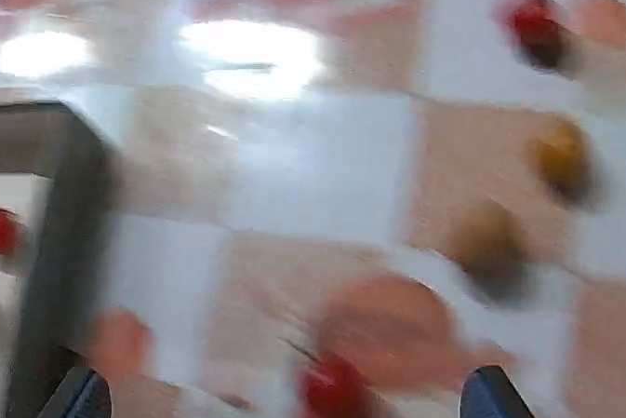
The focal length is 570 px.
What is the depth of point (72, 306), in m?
0.232
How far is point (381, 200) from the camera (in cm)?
21.1
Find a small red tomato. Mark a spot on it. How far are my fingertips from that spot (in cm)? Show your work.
Where the fingertips would meet: pixel (288, 385), depth ≈ 12.9 cm
Small red tomato: pixel (336, 397), depth ≈ 17.7 cm
Ahead = object depth - fingertip depth = 17.7 - 12.9 = 4.8 cm
Right of the fingertips ≈ 1.6 cm
Down from the fingertips ≈ 1.8 cm
Total distance = √(ahead² + right² + down²) = √(4.8² + 1.6² + 1.8²) = 5.4 cm
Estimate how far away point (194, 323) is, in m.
0.215
